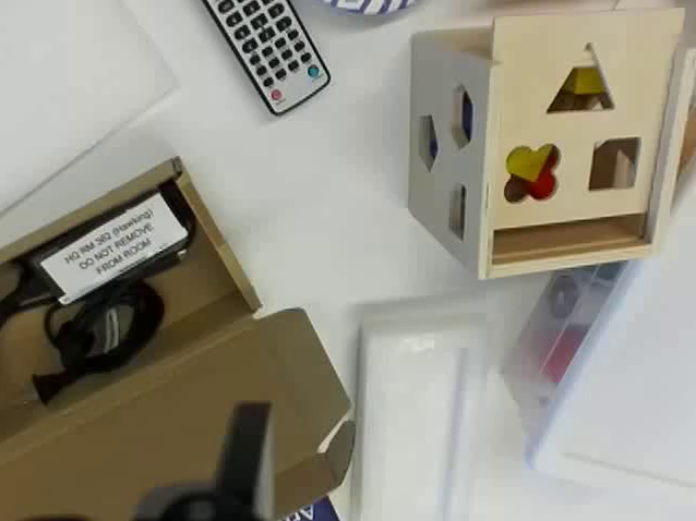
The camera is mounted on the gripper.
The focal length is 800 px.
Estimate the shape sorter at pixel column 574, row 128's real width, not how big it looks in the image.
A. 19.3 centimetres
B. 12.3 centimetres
A

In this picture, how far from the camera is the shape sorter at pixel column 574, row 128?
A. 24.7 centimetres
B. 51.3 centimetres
B

